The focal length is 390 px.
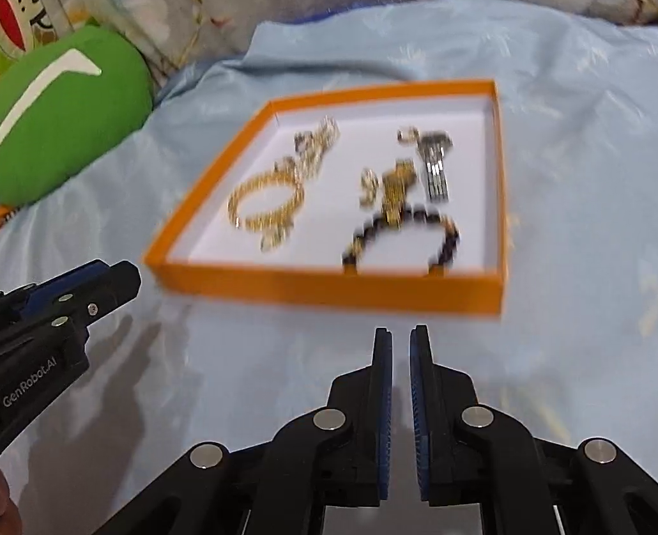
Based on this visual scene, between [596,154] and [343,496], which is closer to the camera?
[343,496]

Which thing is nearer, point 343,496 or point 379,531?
point 343,496

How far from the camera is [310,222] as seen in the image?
0.840 ft

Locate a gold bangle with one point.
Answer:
[263, 201]

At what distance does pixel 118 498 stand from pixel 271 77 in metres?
0.438

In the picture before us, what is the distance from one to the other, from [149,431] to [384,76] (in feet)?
1.180

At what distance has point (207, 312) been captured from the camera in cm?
22.6

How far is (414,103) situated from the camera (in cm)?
30.5

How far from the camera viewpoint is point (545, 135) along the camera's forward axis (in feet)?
0.808

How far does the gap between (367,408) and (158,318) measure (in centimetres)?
18.9

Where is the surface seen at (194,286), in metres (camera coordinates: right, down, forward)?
(-0.081, 0.012, 0.228)

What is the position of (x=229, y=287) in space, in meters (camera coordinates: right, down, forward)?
(-0.055, 0.011, 0.215)

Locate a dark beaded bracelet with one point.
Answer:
(404, 240)

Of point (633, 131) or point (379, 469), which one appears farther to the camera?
point (633, 131)

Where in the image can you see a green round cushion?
(59, 115)

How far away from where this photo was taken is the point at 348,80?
14.91 inches

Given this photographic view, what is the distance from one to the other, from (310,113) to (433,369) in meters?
0.303

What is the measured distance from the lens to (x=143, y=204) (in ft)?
1.130

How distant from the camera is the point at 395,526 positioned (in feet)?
0.405

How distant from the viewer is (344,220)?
24.8 cm
